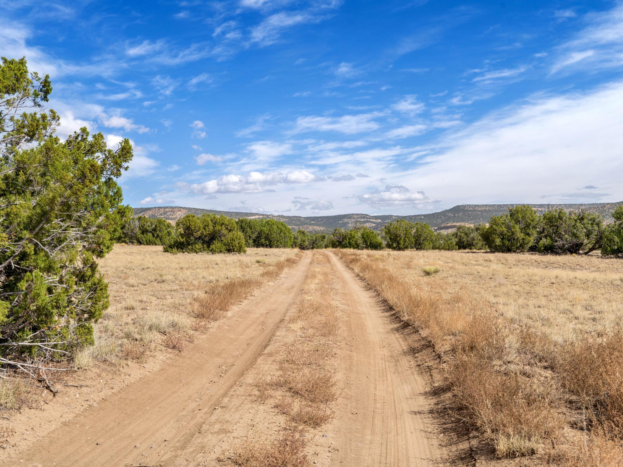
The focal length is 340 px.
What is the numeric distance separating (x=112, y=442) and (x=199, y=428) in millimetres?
1174

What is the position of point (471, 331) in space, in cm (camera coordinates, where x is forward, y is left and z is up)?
(809, -385, -237)

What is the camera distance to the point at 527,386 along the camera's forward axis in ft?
18.2

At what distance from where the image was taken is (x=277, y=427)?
5.11 metres

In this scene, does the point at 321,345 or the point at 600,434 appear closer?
the point at 600,434

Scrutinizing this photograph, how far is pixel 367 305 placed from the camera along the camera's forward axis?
1474 cm

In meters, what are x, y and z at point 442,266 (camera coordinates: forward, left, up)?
(32.97, -12.85, -3.22)

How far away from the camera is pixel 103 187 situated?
7441mm

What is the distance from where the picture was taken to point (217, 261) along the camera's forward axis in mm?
32917

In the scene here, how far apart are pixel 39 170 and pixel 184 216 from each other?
44806 millimetres

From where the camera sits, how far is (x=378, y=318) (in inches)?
492

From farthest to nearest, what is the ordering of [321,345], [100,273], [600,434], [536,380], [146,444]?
[321,345] > [100,273] > [536,380] > [146,444] > [600,434]

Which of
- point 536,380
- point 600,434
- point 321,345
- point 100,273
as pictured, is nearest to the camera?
point 600,434

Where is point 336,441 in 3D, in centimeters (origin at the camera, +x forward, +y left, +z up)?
(490, -36, -302)

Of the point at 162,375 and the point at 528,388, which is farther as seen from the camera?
the point at 162,375

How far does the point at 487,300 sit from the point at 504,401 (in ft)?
37.9

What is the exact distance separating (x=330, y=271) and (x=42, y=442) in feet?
79.8

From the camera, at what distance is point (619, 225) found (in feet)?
161

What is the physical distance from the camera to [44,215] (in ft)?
18.7

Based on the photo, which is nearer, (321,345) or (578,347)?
(578,347)

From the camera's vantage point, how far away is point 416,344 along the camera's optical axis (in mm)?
9101

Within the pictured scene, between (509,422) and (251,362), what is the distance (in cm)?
540

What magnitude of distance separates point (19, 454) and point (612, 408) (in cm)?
792
